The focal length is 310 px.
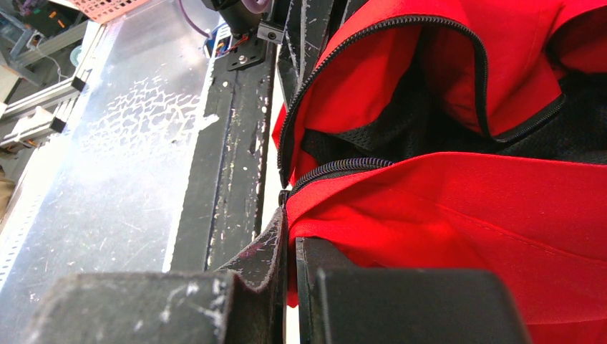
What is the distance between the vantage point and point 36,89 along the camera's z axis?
128.52 inches

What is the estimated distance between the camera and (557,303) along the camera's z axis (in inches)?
4.80

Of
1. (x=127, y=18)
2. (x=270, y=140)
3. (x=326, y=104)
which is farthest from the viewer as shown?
(x=127, y=18)

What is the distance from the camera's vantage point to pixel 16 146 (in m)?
0.703

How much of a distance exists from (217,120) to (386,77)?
13.93 inches

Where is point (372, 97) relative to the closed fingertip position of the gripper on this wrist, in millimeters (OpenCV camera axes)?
(40, -60, 14)

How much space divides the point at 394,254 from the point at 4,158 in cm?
100.0

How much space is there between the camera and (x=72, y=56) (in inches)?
118.01

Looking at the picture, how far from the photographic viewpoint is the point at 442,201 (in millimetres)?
119

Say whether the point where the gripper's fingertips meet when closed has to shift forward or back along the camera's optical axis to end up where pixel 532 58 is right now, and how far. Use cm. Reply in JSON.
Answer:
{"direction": "forward", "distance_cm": 5.1}

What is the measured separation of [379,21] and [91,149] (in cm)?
62.4

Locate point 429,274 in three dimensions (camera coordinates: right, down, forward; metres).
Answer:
(0.014, 0.011, 0.034)

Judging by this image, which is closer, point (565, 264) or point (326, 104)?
point (565, 264)

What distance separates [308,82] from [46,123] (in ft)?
2.481

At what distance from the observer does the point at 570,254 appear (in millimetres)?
114

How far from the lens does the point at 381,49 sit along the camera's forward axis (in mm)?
154

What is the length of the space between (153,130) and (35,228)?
27.2cm

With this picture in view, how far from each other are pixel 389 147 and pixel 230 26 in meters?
0.452

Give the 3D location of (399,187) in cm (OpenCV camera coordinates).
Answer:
(3.7, 0.5, 12.0)

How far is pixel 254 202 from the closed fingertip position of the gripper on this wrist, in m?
0.234

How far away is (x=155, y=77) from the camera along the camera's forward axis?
0.608 meters

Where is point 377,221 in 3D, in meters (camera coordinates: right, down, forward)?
(0.028, 0.018, 0.119)

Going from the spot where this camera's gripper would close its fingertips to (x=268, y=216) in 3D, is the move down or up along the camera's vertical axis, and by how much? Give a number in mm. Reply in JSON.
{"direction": "down", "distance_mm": 29}

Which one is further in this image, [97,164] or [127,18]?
[127,18]

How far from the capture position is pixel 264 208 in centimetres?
36.7

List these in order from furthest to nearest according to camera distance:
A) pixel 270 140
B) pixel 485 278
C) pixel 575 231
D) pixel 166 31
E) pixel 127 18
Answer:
pixel 127 18 > pixel 166 31 > pixel 270 140 > pixel 575 231 > pixel 485 278

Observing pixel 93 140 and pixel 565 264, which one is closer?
pixel 565 264
